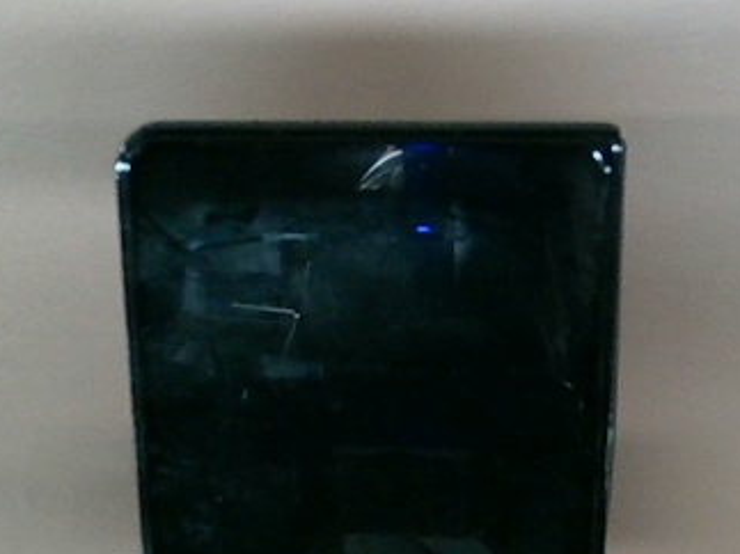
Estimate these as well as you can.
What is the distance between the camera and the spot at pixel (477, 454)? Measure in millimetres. 125 millimetres
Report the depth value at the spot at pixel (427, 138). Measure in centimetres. 11.6 centimetres
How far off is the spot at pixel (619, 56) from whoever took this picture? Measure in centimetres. 16.1 centimetres
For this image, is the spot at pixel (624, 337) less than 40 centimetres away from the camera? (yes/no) yes
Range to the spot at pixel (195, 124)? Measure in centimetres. 12.0 centimetres
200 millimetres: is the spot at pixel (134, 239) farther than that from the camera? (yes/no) no
